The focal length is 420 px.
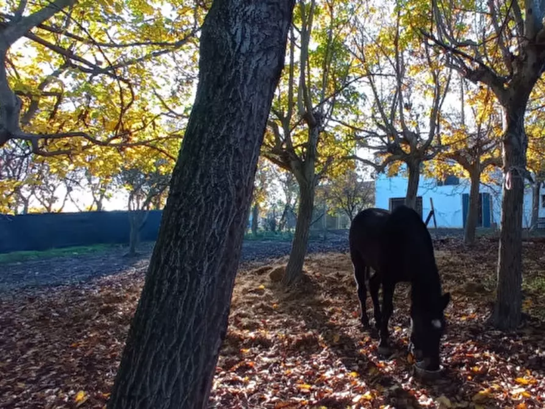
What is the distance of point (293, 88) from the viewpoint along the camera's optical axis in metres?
9.24

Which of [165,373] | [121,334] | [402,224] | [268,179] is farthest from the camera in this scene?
[268,179]

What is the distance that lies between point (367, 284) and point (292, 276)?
6.96ft

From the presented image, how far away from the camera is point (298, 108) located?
8.40m

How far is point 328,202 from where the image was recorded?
2691cm

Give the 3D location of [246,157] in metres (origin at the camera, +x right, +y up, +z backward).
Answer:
(-0.14, 0.25, -2.20)

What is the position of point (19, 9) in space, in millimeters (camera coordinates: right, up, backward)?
(-3123, 2404, -5121)

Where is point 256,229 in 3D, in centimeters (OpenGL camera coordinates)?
(-111, -173, -2911)

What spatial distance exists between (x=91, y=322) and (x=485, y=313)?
19.8 feet

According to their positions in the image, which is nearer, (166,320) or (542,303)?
(166,320)

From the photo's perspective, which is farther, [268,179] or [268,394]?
[268,179]

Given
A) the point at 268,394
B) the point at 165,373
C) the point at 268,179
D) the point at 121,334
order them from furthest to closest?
the point at 268,179
the point at 121,334
the point at 268,394
the point at 165,373

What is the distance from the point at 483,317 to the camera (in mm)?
5344

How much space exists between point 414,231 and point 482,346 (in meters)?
1.40

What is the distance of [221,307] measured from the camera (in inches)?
83.7

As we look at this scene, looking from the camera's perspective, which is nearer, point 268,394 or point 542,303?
point 268,394

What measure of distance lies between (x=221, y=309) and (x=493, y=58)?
6.25m

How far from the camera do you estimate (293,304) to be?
23.5 feet

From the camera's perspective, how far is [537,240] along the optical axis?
483 inches

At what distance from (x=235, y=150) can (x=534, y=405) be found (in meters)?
3.06

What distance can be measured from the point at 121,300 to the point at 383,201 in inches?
1097

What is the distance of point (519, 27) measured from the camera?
17.4 ft

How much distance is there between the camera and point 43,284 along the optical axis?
11.1 metres
